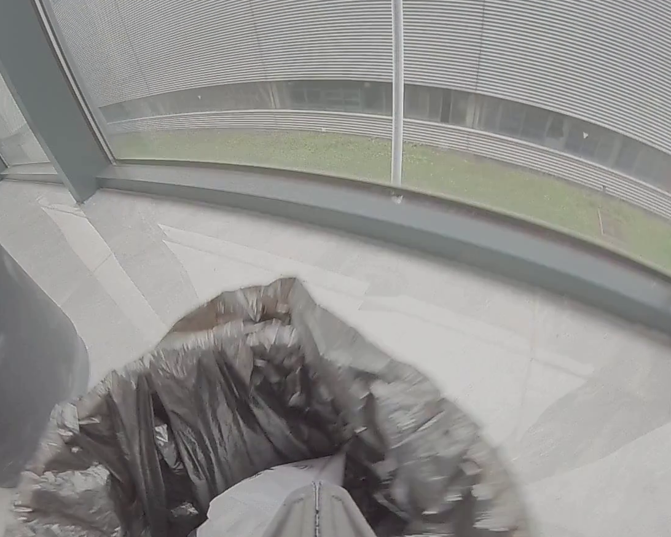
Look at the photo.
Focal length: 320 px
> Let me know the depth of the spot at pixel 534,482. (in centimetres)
Approx. 26.9 cm
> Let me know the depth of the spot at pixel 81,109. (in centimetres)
Approx. 66.8 cm
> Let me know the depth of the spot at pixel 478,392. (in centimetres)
Approx. 35.3 cm
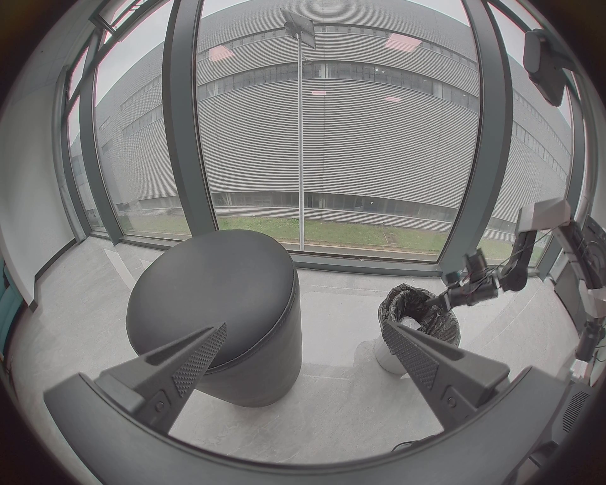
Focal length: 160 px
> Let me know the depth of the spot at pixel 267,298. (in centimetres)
Approx. 21.9 cm
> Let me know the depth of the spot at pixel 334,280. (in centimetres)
Approx. 82.9 cm
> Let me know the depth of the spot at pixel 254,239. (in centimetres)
Approx. 33.9 cm
